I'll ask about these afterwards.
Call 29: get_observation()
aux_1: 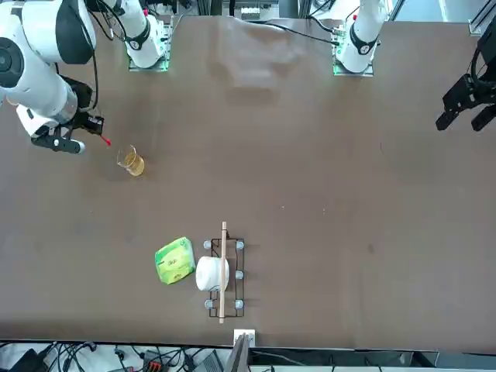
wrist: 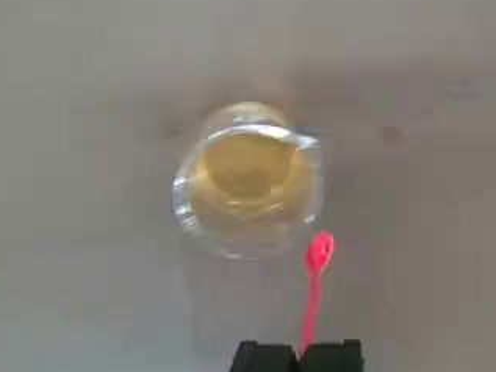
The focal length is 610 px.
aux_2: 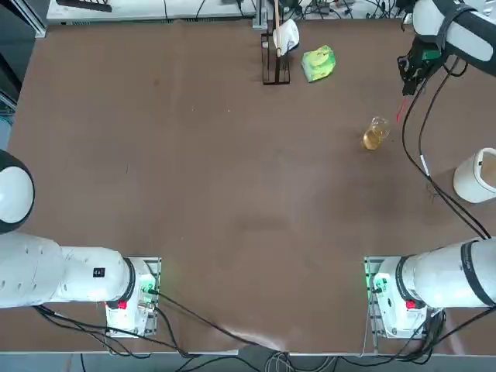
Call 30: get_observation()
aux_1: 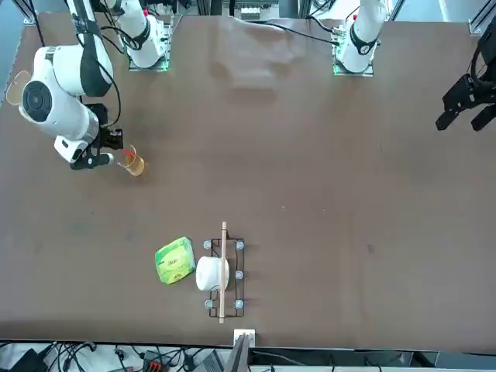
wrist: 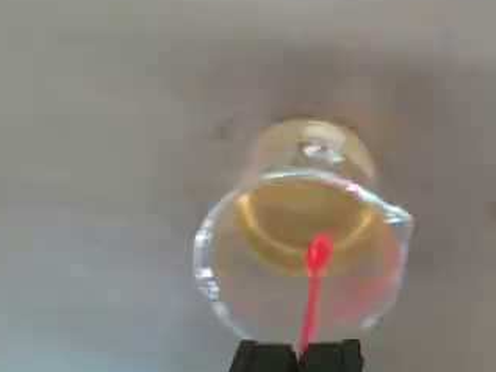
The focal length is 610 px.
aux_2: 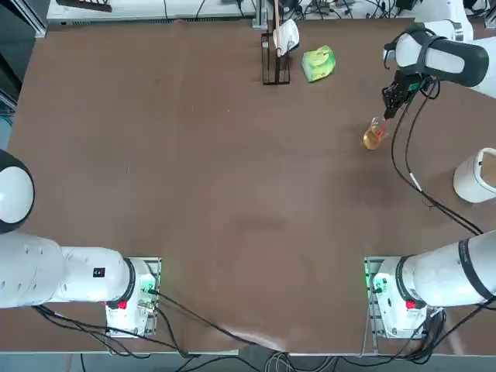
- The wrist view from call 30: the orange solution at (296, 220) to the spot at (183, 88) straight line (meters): 0.087
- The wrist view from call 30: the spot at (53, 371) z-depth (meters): 0.385
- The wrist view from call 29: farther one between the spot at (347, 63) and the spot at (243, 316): spot at (243, 316)
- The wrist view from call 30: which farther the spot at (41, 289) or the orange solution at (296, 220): spot at (41, 289)
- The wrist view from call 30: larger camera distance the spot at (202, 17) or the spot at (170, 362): spot at (170, 362)
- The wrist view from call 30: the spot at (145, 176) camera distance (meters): 0.329
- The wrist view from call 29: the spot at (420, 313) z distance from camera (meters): 0.467
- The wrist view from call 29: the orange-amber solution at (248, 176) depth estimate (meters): 0.411
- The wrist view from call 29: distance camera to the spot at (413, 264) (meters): 0.453
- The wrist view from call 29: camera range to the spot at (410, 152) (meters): 0.424
